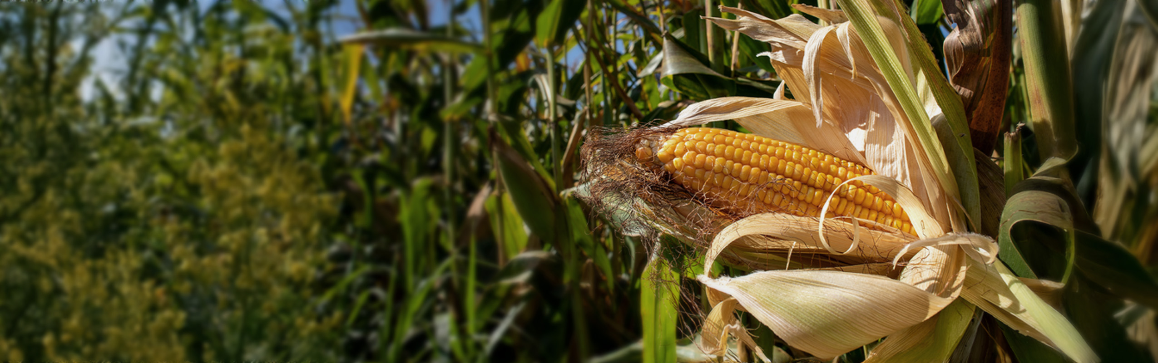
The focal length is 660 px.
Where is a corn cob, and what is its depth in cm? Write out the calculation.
Location: (770, 176)
Endpoints: (640, 146), (907, 215)
Apparent size = sqrt((907 - 640)**2 + (215 - 146)**2) = 276 px
Actual size ~ 17.8 cm
Depth = focal length * actual size / apparent size = 660 * 17.8 / 276 = 42.6 cm
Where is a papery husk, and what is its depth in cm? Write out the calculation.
Location: (849, 95)
Endpoints: (729, 7), (948, 227)
Apparent size = sqrt((948 - 729)**2 + (227 - 7)**2) = 310 px
Actual size ~ 20.8 cm
Depth = focal length * actual size / apparent size = 660 * 20.8 / 310 = 44.3 cm
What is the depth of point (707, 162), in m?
0.421
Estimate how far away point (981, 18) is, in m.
0.404
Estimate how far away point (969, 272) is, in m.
0.377
